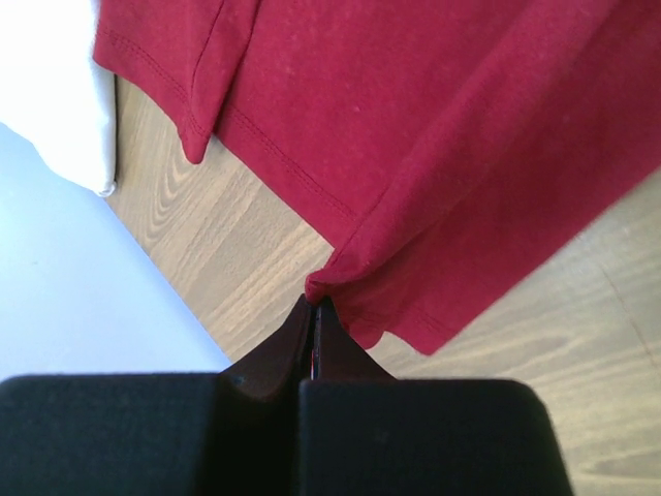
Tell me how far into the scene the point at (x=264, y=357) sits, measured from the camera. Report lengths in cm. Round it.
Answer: 9cm
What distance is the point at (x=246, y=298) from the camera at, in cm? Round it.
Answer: 31cm
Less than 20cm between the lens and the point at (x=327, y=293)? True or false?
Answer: True
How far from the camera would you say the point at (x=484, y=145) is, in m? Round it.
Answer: 0.14m
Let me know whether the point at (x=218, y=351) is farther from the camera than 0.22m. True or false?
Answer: True
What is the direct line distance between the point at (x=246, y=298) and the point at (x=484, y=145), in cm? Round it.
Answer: 22cm
